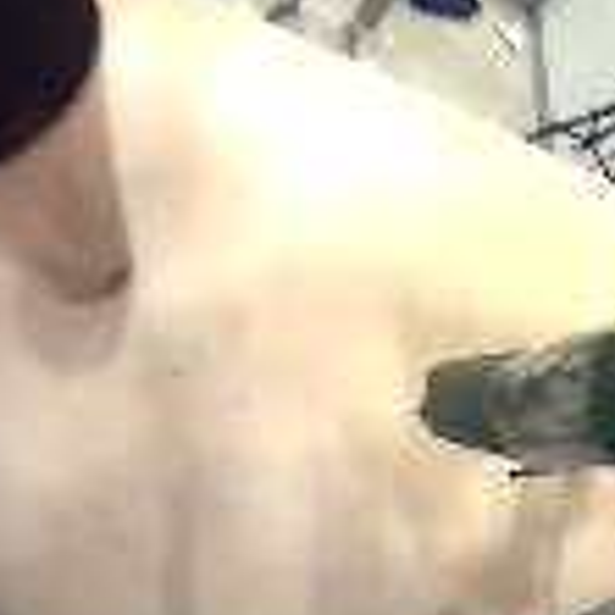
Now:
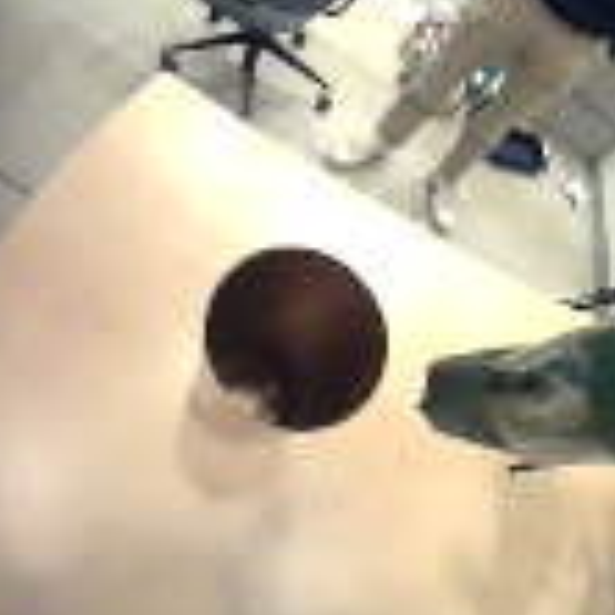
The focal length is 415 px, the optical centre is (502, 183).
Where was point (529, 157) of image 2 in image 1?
[458, 0]
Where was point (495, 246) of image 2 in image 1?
[428, 94]
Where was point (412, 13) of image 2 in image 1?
out of view
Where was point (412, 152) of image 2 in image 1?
out of view
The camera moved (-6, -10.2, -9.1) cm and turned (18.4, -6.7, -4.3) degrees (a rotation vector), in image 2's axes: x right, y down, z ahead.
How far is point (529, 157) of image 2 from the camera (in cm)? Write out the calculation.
Same point in image 1: (458, 0)
Lens distortion: too large to triangulate
Estimated depth ≈ 209.2 cm
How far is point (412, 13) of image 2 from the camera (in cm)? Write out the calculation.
Same point in image 1: out of view, so can't triangulate
Estimated depth ≈ 237.8 cm
